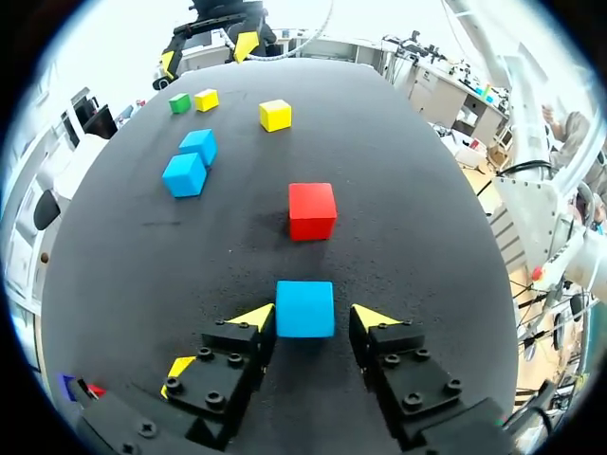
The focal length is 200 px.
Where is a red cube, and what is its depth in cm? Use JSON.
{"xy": [313, 210], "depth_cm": 12.8}
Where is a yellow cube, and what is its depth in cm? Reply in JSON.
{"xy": [275, 113], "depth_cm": 20.1}
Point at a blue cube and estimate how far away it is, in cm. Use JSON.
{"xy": [304, 302], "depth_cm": 9.7}
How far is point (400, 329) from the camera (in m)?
0.072
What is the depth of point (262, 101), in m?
0.270
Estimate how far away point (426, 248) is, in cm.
15.6
